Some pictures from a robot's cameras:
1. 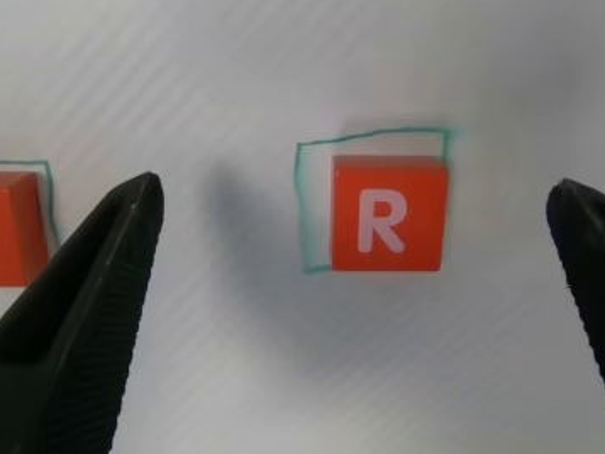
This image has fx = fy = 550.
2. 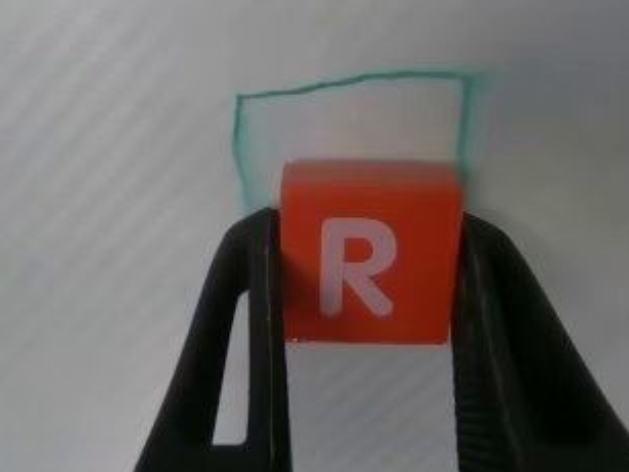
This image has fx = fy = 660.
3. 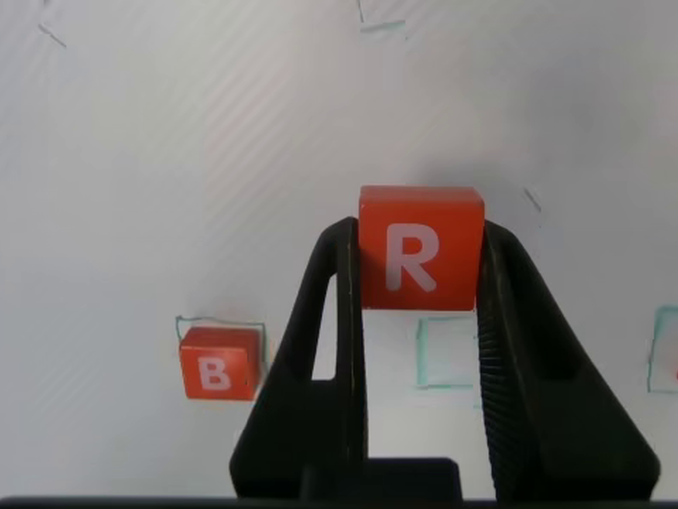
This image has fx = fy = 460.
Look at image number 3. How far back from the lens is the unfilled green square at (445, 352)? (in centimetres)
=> 20.8
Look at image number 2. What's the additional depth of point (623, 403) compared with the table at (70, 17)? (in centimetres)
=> 2.8
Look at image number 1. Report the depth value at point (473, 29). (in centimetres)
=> 14.2
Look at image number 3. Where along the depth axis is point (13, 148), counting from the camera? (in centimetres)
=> 18.3
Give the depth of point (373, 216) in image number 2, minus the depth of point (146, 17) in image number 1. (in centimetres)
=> -3.3
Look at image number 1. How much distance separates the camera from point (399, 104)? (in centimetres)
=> 14.8
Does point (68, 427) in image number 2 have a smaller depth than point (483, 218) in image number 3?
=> no
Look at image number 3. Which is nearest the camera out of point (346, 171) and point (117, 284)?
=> point (346, 171)
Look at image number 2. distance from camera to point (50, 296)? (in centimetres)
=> 13.2
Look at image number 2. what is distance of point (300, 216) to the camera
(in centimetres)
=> 10.7
